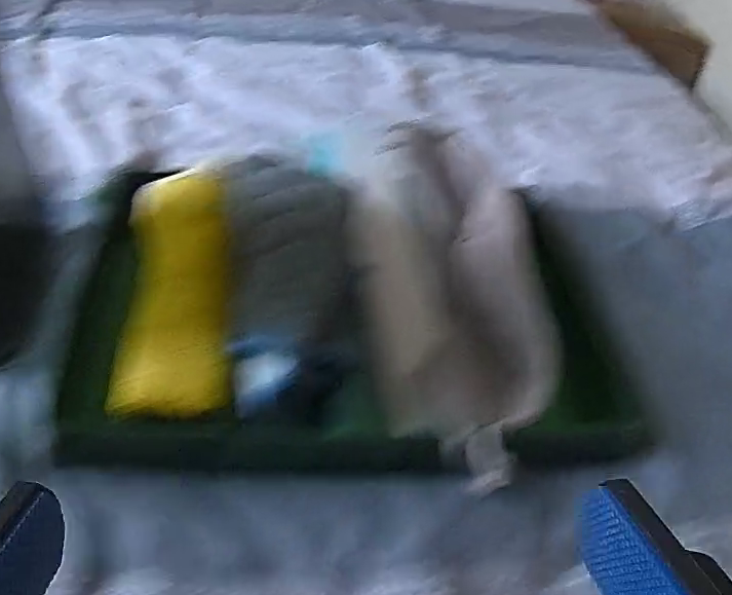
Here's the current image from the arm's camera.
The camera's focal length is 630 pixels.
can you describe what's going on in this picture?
a dark green tray sits on a rumpled grey and whitish surface, holding a yellow item, a dark grey one and a beige, fabric-like one side by side. two blue and black gripper fingers poke in at the bottom corners. the whole view is quite blurry.
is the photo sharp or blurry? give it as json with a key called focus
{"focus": "blurry"}
distance camera the yellow roll at (172,295)
Round it.
34 centimetres.
Depth estimate for the point at (582,259), please. Round it.
48 centimetres.
Between the point at (198,533) and the point at (560,342), what's closest to the camera?
The point at (198,533).
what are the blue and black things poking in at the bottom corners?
they look like the fingers of a gripper.
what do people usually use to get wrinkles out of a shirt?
a clothes iron
